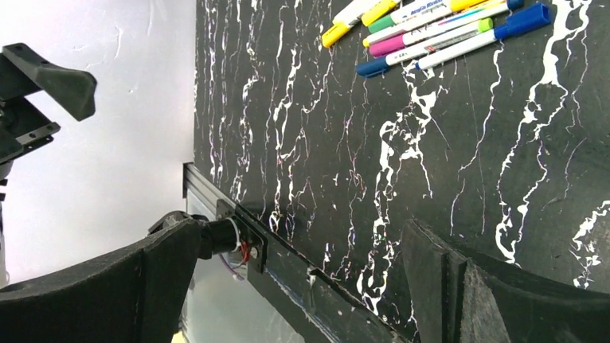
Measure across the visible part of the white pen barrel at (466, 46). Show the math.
True span: about 6.6 cm
Opposite edges: (417, 66), (494, 35)
Apparent span = sqrt((494 - 417)^2 + (66 - 35)^2) = 83 px
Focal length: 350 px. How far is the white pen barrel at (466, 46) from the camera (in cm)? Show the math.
Depth = focal length * true span / apparent span = 350 * 6.6 / 83 = 27.8 cm
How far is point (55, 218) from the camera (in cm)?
72.3
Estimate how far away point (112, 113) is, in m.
0.718
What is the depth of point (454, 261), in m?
0.095
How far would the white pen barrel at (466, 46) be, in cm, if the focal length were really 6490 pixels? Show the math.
Depth = focal length * true span / apparent span = 6490 * 6.6 / 83 = 516.1 cm
